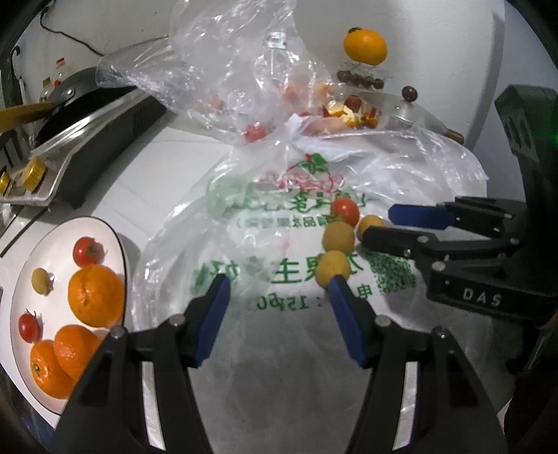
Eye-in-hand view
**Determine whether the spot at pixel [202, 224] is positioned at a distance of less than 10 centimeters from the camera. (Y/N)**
N

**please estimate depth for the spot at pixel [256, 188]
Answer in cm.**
19.5 centimeters

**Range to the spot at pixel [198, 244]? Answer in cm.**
15.9 centimeters

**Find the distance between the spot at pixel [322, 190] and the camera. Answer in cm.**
19.9 centimeters

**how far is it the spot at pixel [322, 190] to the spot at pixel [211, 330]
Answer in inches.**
6.2 inches

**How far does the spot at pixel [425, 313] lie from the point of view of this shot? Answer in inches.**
5.1 inches

